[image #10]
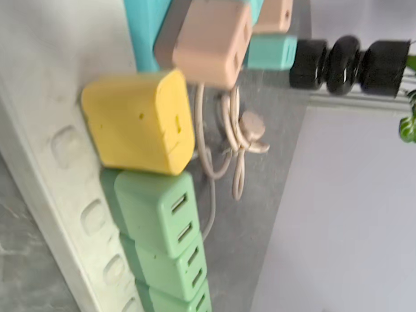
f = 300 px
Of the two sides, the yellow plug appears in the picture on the left.
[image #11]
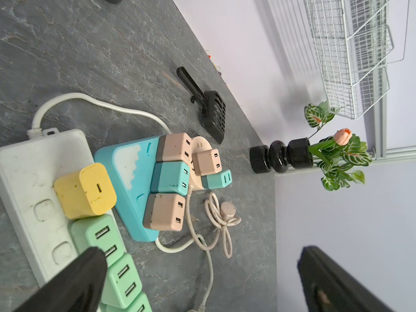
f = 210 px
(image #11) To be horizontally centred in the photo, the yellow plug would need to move right.
